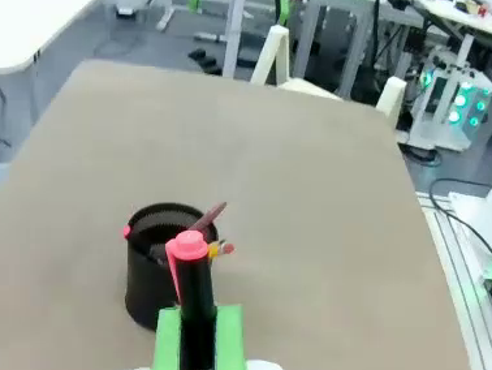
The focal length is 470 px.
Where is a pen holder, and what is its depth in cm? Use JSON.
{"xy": [154, 224], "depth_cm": 43.3}
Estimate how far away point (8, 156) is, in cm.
215.0
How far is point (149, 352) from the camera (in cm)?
44.3
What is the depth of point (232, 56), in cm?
237.4
